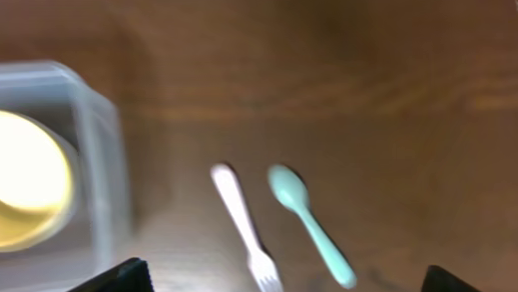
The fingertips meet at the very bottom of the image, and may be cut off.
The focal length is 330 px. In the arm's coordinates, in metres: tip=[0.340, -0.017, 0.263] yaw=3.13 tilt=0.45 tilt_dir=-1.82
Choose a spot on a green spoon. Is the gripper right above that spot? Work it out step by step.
Green spoon: pixel (287, 187)
Where the gripper would land: (256, 202)
Error right in the picture ≈ 0.035 m
Error up in the picture ≈ 0.017 m
Picture right, in the arm's axes = (cos(yaw), sin(yaw)) = (cos(3.13), sin(3.13)) = (-1.000, 0.012)
Picture up, in the arm's axes = (-sin(yaw), cos(yaw)) = (-0.012, -1.000)
Move = error right * picture right + error up * picture up = 0.035 * (-1.000, 0.012) + 0.017 * (-0.012, -1.000) = (-0.035, -0.017) m
Target = tip + move = (0.340, -0.017) + (-0.035, -0.017) = (0.305, -0.034) m
Length of the move = sqrt((-0.035)^2 + (-0.017)^2) = 0.039 m
Lined up (within 0.02 m)? 0.039 >= 0.02, so no
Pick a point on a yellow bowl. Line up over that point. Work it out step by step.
Yellow bowl: pixel (19, 157)
Where the gripper would land: (256, 202)
Error right in the picture ≈ -0.225 m
Error up in the picture ≈ 0.047 m
Picture right, in the arm's axes = (cos(yaw), sin(yaw)) = (cos(3.13), sin(3.13)) = (-1.000, 0.012)
Picture up, in the arm's axes = (-sin(yaw), cos(yaw)) = (-0.012, -1.000)
Move = error right * picture right + error up * picture up = -0.225 * (-1.000, 0.012) + 0.047 * (-0.012, -1.000) = (0.224, -0.050) m
Target = tip + move = (0.340, -0.017) + (0.224, -0.050) = (0.564, -0.067) m
Length of the move = sqrt(0.224^2 + (-0.050)^2) = 0.230 m
Already lined up (within 0.02 m)? 0.230 >= 0.02, so no
